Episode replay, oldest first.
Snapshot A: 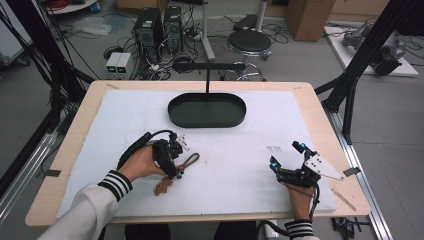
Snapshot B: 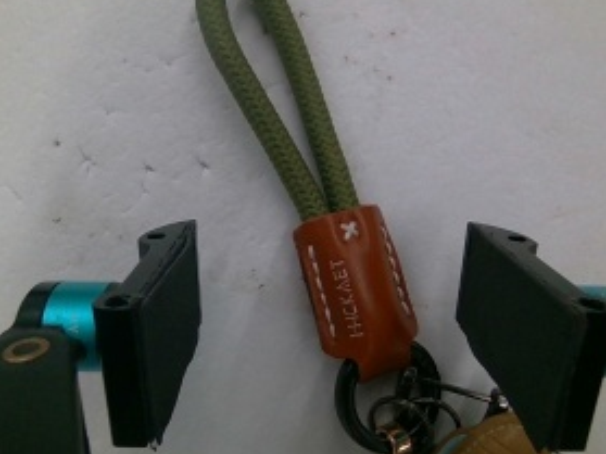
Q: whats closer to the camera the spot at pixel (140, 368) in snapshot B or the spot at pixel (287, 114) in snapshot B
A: The spot at pixel (140, 368) in snapshot B
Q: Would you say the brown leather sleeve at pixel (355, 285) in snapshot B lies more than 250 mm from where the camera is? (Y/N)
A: N
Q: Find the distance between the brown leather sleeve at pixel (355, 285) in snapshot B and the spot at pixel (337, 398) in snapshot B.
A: 28 mm
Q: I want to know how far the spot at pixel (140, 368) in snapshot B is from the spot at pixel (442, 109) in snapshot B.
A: 95 mm
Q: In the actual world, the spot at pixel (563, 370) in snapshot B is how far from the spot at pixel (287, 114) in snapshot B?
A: 83 mm
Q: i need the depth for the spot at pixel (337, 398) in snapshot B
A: 110 mm
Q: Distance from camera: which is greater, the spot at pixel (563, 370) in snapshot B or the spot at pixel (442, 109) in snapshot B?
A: The spot at pixel (442, 109) in snapshot B
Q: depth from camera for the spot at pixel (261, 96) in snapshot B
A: 110 mm
